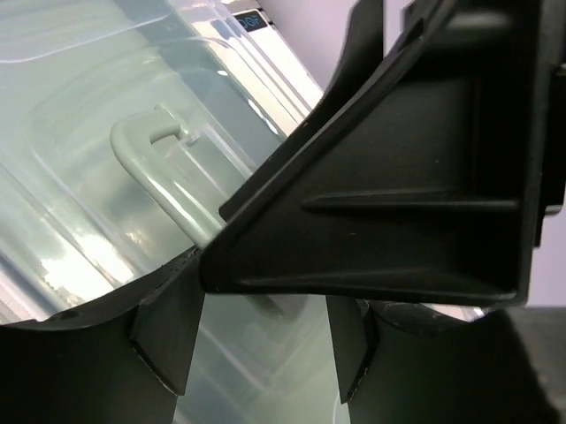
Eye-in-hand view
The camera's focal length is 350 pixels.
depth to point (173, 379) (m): 0.106
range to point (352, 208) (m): 0.085
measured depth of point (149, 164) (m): 0.137
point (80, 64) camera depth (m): 0.241
